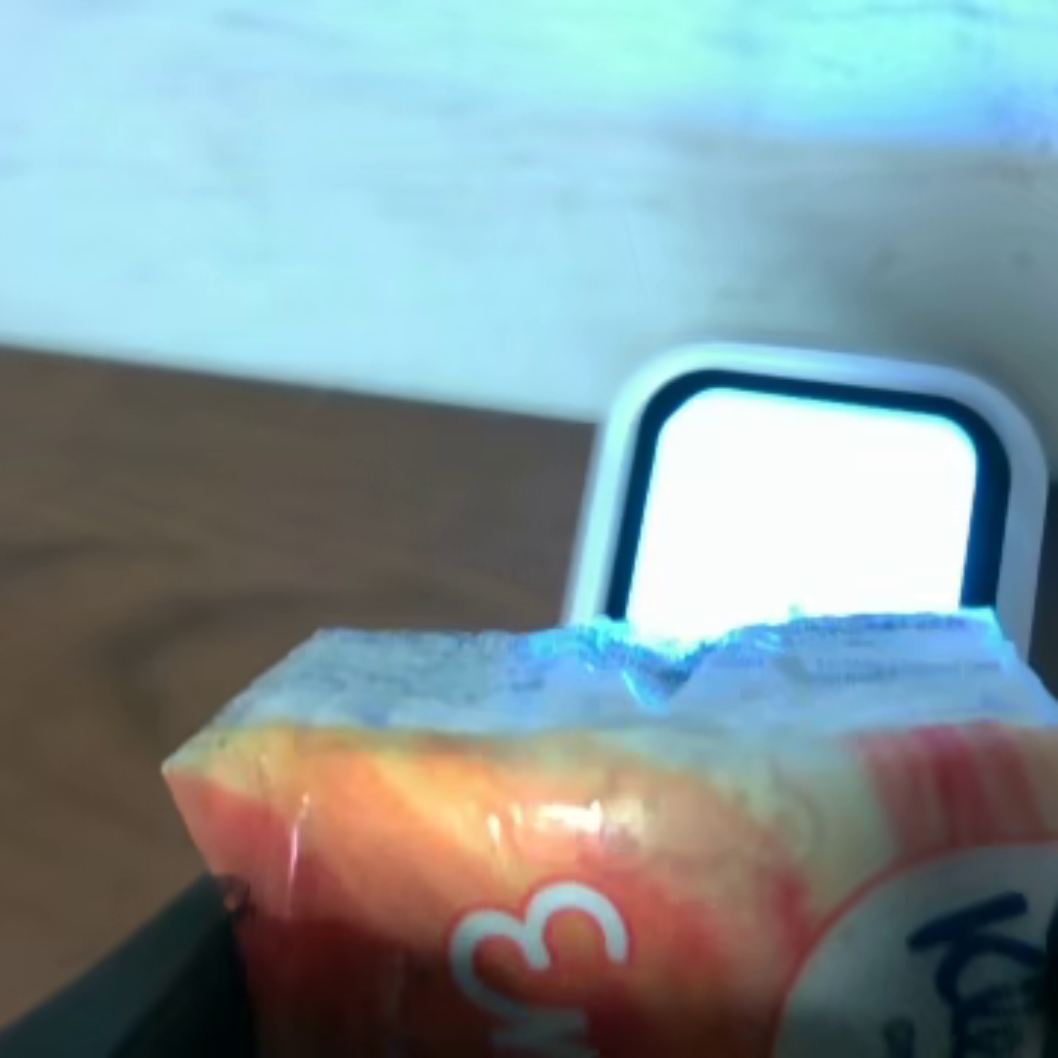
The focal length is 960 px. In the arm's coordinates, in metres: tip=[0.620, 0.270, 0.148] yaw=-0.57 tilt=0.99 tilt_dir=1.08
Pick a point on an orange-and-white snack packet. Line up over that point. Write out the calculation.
Orange-and-white snack packet: pixel (653, 856)
Where the gripper would land: (612, 875)
Error right in the picture ≈ 0.007 m
Error up in the picture ≈ -0.005 m
Picture right, in the arm's axes = (cos(yaw), sin(yaw)) = (cos(-0.57), sin(-0.57)) = (0.842, -0.540)
Picture up, in the arm's axes = (-sin(yaw), cos(yaw)) = (0.540, 0.842)
Move = error right × picture right + error up × picture up = 0.007 × (0.842, -0.540) + (-0.005) × (0.540, 0.842) = (0.003, -0.008) m
Goal = tip + move = (0.620, 0.270) + (0.003, -0.008) = (0.623, 0.262) m
Distance to move = √(0.003² + (-0.008)²) = 0.009 m
Lined up already (within 0.02 m)? 0.009 < 0.02, so yes
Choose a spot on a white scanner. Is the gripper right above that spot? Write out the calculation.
White scanner: pixel (815, 512)
Where the gripper would land: (612, 875)
Error right in the picture ≈ 0.031 m
Error up in the picture ≈ 0.081 m
Picture right, in the arm's axes = (cos(yaw), sin(yaw)) = (cos(-0.57), sin(-0.57)) = (0.842, -0.540)
Picture up, in the arm's axes = (-sin(yaw), cos(yaw)) = (0.540, 0.842)
Move = error right × picture right + error up × picture up = 0.031 × (0.842, -0.540) + 0.081 × (0.540, 0.842) = (0.070, 0.051) m
Goal = tip + move = (0.620, 0.270) + (0.070, 0.051) = (0.690, 0.321) m
Distance to move = √(0.070² + 0.051²) = 0.087 m
Lined up (within 0.02 m)? 0.087 ≥ 0.02, so no
